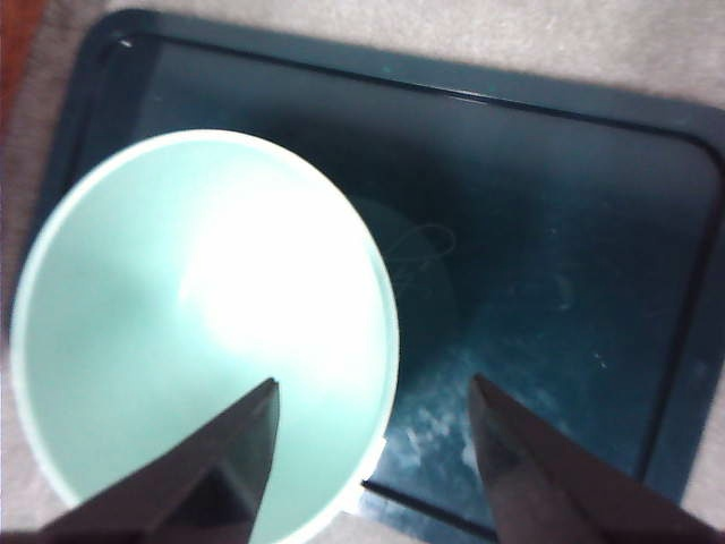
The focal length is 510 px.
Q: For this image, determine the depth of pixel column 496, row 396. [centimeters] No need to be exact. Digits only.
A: 11
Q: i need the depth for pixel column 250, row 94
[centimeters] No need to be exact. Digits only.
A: 20
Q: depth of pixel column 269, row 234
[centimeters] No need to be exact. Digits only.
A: 19
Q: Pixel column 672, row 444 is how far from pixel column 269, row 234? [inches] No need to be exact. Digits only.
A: 6
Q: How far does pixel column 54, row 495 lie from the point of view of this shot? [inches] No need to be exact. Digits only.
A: 9
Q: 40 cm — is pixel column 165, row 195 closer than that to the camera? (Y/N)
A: Y.
